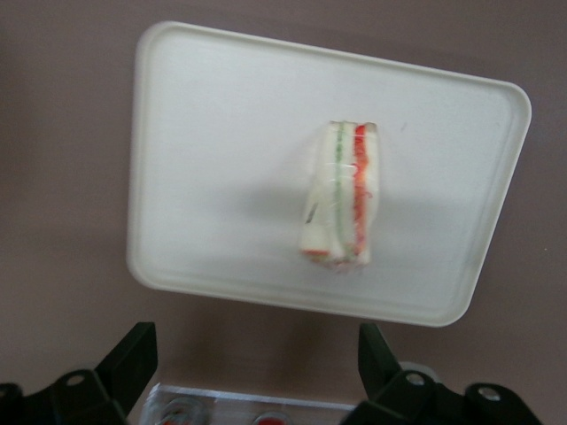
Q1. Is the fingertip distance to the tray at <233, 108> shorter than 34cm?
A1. Yes

